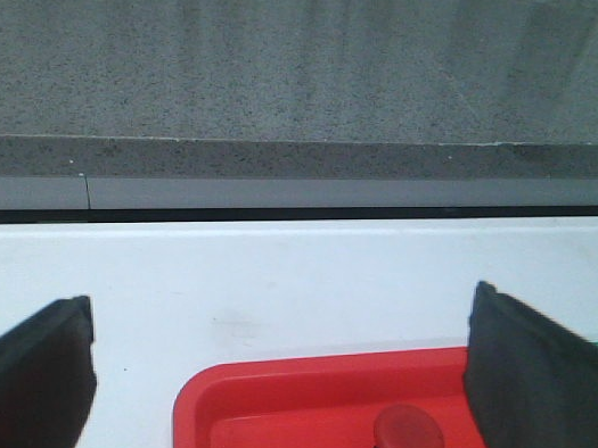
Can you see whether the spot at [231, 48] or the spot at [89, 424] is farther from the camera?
spot at [231, 48]
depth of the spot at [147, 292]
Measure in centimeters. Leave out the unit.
46.6
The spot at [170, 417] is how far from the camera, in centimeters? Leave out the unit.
38.3
